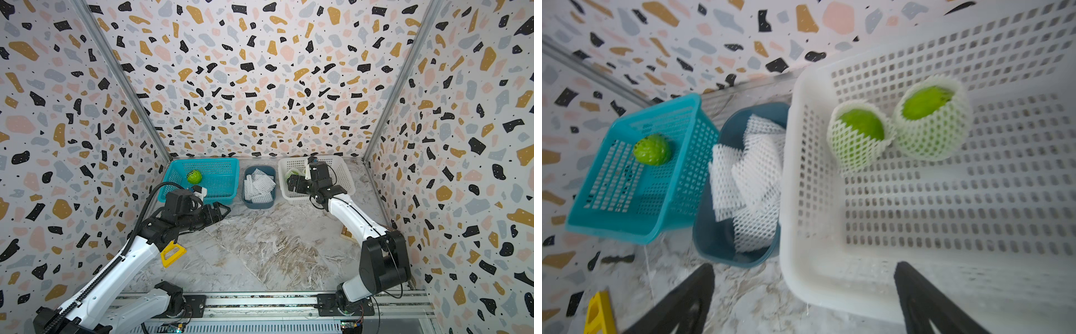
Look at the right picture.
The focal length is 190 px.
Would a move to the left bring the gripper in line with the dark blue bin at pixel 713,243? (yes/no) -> Yes
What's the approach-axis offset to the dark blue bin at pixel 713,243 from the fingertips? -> Approximately 15.6 cm
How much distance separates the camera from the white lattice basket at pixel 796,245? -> Approximately 19.0 cm
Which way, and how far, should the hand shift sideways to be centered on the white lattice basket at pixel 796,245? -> Left 1.0 cm
